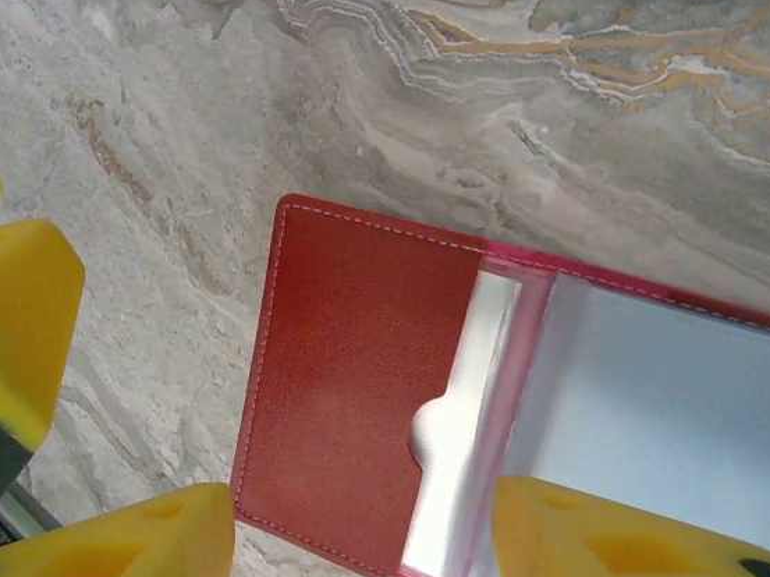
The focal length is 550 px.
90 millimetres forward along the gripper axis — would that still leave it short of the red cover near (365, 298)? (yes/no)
no
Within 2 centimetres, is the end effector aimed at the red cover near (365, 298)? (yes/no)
yes
